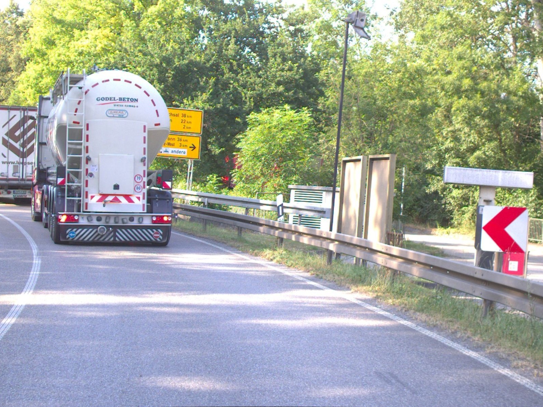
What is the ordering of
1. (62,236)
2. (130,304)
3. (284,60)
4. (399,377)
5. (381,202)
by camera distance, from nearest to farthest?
1. (399,377)
2. (130,304)
3. (381,202)
4. (62,236)
5. (284,60)

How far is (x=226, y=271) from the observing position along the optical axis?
1877 centimetres

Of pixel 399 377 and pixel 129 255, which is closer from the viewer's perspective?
pixel 399 377

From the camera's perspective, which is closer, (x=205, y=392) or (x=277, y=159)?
(x=205, y=392)

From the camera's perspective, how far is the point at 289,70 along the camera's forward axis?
5422cm

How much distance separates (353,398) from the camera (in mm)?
8139

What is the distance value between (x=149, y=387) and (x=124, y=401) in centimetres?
49

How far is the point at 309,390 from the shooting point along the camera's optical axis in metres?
8.49

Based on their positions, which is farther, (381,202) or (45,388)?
(381,202)

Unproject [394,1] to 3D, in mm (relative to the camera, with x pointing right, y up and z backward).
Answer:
(7002, 11370, -66111)

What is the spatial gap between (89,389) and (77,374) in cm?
65

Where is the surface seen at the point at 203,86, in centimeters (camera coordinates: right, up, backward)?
(-316, 536, -5368)

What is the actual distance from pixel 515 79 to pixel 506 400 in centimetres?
4170

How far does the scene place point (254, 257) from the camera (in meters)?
22.7

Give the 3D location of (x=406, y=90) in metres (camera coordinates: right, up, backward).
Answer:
(4.70, 3.92, -40.62)

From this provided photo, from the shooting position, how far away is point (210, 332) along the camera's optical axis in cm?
1131

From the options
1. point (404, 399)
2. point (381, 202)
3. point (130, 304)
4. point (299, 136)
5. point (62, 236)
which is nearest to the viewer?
point (404, 399)

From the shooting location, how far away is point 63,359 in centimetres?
951

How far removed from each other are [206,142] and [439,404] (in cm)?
4032

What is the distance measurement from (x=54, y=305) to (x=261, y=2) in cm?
4649

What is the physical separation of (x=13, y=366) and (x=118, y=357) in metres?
1.02

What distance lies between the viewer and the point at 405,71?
3925cm

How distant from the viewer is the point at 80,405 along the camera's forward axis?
25.3 ft
